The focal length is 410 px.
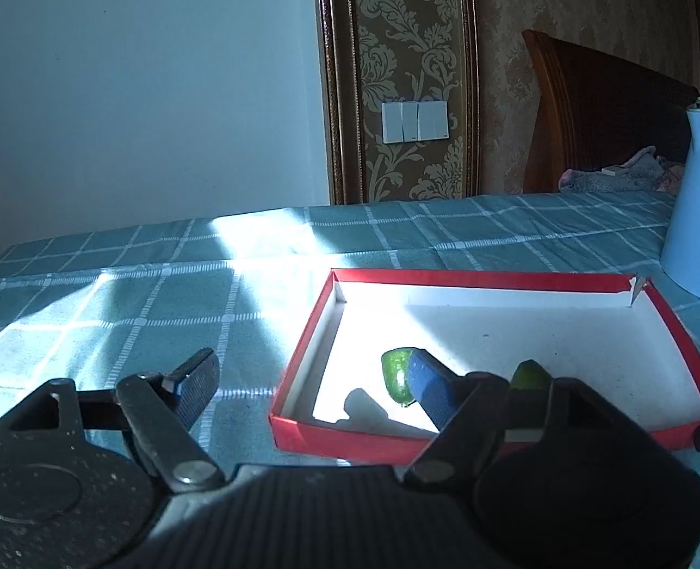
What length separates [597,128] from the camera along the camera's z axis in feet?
3.404

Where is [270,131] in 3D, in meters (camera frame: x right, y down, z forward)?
(-0.161, -0.314, 0.784)

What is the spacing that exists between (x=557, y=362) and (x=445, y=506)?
0.290 m

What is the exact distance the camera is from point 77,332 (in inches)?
13.58

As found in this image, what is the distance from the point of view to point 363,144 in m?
0.821

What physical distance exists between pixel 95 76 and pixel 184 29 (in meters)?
0.202

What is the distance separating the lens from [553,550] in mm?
43

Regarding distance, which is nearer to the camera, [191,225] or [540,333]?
[540,333]

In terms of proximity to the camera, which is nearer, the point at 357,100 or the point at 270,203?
the point at 357,100

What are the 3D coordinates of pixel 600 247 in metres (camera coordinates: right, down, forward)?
(0.351, -0.045, 0.486)

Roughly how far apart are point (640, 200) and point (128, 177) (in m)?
1.062

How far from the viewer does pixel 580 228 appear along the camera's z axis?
21.27 inches

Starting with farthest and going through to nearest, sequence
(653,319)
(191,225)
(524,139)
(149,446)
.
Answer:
(524,139) > (191,225) > (653,319) > (149,446)

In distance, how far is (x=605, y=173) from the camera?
3.500ft

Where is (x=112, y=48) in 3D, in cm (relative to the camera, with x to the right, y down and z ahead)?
(-45.5, -45.6, 59.1)

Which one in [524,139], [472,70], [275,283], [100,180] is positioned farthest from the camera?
[524,139]

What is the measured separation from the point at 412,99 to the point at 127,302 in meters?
0.717

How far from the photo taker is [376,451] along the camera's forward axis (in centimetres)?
21.9

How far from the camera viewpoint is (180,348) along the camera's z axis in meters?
0.334

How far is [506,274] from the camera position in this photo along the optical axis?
0.361 meters

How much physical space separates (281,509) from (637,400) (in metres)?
0.312

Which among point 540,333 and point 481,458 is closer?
point 481,458

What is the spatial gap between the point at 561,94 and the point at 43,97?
50.02 inches
